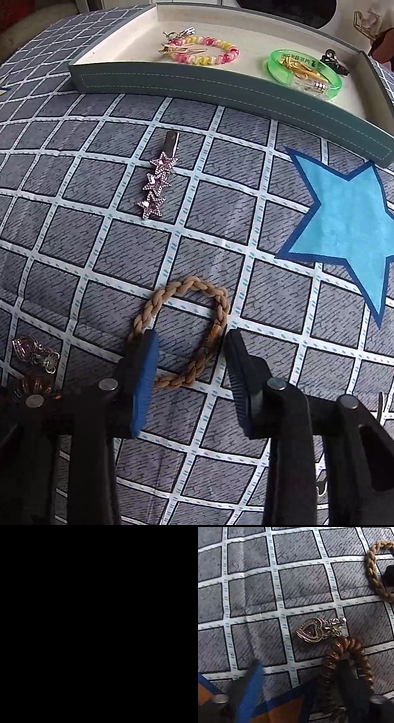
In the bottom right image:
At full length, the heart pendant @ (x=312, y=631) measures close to 3.2 cm.
